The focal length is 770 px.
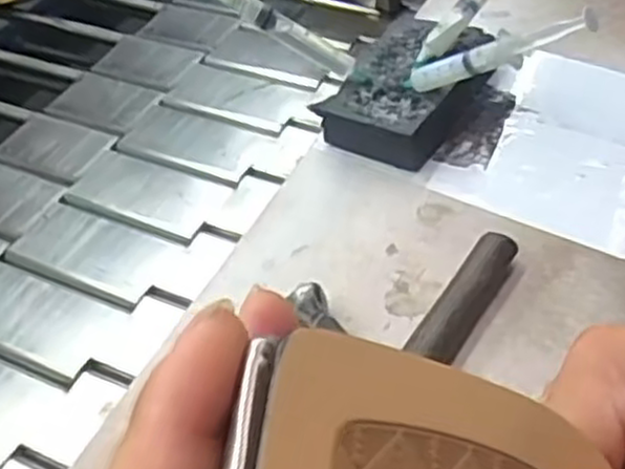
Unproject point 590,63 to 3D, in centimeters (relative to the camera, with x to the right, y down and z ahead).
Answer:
(21.6, -13.3, 56.9)

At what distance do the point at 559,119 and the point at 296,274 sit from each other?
0.728 ft

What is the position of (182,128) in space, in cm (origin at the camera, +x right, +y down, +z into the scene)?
(-10.7, -9.2, 68.5)

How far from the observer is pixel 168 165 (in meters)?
0.659

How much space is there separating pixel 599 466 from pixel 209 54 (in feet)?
2.087

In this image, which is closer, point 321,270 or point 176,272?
point 321,270

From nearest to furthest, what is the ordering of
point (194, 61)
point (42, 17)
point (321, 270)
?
point (321, 270)
point (194, 61)
point (42, 17)

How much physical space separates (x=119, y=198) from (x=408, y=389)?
1.705ft

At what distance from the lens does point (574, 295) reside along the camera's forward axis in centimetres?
43.7

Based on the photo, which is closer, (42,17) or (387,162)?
(387,162)

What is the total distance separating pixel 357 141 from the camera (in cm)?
53.3

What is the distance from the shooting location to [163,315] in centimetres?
55.1

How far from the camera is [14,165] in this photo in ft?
2.258

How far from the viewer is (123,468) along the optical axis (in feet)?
0.412

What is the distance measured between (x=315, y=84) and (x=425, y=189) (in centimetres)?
22.7

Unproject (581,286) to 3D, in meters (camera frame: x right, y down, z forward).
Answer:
(0.160, 0.031, 0.441)

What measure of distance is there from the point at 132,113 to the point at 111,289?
19.7 centimetres

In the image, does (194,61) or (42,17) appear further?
(42,17)

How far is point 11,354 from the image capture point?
554 millimetres

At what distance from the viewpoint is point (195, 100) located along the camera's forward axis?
71.1 cm

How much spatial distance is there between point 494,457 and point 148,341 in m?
0.409

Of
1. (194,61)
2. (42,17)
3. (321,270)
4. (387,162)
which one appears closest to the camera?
(321,270)

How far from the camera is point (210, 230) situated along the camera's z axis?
1.970ft
